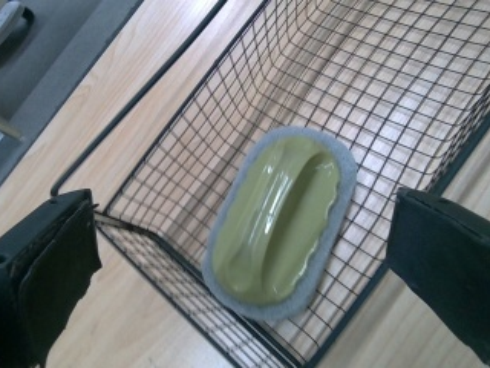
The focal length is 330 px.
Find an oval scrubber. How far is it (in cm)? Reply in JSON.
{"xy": [276, 227], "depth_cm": 20.2}
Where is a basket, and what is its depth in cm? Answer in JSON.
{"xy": [395, 72], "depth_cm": 24.9}
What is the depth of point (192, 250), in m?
0.26
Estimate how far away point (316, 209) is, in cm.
21.1
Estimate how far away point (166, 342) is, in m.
0.25
